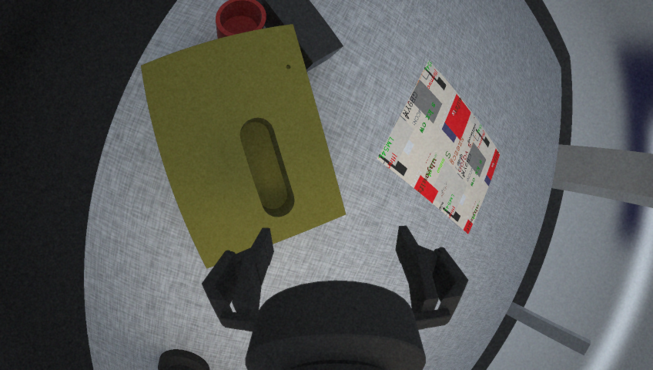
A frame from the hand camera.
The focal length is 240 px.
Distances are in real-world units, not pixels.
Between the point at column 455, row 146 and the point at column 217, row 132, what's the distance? approximately 39.8 centimetres
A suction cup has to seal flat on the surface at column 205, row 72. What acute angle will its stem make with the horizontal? approximately 90°
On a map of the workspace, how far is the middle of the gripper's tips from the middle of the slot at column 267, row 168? approximately 6.3 centimetres
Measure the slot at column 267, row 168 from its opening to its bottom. approximately 3.5 centimetres
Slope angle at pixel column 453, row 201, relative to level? approximately 0°
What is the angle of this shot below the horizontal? approximately 68°
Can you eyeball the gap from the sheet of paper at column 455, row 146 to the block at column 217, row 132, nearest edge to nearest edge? approximately 9.5 centimetres
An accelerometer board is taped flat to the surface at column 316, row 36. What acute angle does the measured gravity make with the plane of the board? approximately 90°
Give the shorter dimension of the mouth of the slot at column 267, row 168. approximately 3.3 centimetres
